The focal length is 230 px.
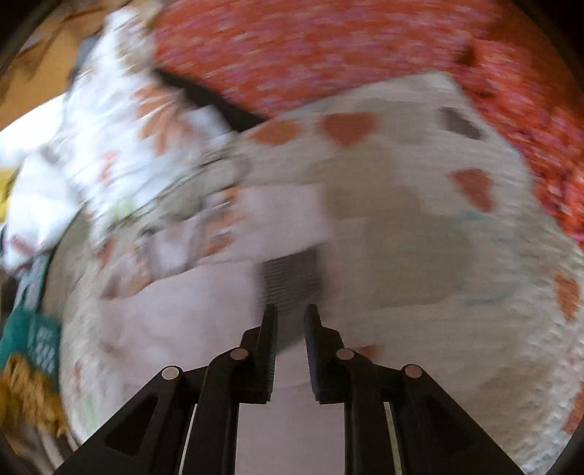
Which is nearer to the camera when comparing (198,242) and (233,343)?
(233,343)

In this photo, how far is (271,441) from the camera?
0.123 meters

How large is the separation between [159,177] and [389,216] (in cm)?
35.2

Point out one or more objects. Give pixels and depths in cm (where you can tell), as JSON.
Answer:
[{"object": "lilac garment", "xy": [175, 311], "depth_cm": 20.6}, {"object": "red cloth", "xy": [329, 48]}, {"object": "heart quilt", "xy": [420, 219], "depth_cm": 17.3}]

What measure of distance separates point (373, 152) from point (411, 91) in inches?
7.21

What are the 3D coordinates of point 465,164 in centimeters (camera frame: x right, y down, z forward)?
(19.3, -9.5, 17.4)

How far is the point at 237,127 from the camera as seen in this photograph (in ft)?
1.176

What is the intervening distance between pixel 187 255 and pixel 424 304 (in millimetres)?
235

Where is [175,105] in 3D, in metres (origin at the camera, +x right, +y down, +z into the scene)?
(-0.185, -0.239, 0.274)

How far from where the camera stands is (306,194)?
21.8cm

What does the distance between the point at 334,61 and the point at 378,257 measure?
33.2cm

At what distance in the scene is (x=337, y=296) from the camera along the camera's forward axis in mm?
163

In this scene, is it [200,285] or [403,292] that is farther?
[200,285]

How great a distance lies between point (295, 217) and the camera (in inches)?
8.19

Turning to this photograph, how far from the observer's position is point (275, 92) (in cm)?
32.1

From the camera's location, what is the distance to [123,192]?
32.0 centimetres

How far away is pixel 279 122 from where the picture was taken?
1.024 feet

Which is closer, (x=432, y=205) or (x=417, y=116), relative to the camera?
(x=432, y=205)
